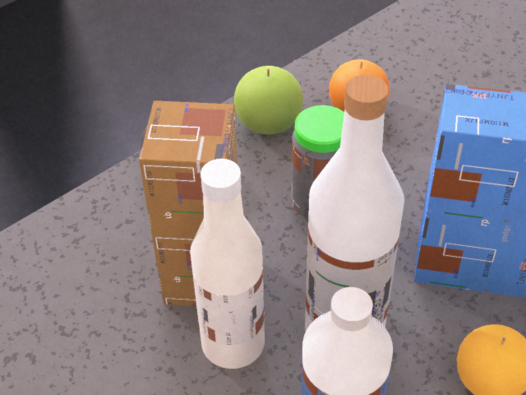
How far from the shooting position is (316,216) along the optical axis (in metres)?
0.707

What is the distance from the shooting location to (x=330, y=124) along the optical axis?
875mm

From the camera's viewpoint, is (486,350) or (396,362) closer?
(486,350)

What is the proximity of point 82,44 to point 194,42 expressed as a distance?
318 millimetres

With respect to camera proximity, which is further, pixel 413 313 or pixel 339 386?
pixel 413 313

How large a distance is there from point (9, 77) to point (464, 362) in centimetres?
194.5

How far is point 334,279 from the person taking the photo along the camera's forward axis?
74.4 cm

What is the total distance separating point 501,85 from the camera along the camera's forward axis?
42.77 inches

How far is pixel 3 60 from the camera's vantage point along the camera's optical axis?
2.503m

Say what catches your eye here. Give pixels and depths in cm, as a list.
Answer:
- bottle (347, 349): 65.9 cm

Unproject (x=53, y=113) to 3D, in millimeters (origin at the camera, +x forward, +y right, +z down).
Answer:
(2352, -550, -219)

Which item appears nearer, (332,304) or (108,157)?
(332,304)

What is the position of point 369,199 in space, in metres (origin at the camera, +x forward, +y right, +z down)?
(0.682, 0.081, 0.002)

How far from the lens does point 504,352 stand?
30.07 inches

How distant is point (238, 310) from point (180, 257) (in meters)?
0.090

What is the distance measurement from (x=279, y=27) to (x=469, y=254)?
5.996 feet

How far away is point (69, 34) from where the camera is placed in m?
2.578

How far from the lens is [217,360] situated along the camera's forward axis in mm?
823
